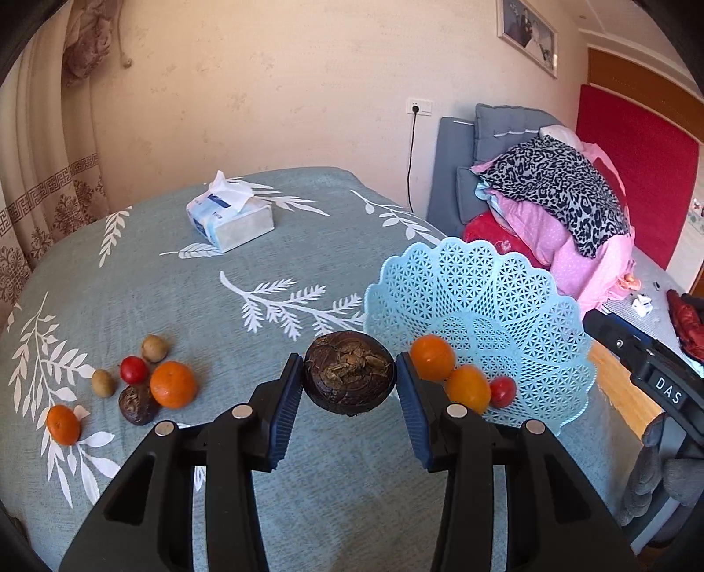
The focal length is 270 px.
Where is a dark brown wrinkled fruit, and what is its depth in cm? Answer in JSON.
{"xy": [349, 378], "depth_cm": 10.4}
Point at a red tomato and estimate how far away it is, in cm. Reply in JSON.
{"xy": [503, 391], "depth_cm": 18.0}
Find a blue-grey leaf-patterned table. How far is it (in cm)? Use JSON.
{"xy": [263, 273], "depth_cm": 30.9}
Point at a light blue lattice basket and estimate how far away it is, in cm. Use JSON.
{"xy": [505, 308], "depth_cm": 25.8}
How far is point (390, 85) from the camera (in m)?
1.041
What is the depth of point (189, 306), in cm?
26.2
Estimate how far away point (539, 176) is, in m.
1.044
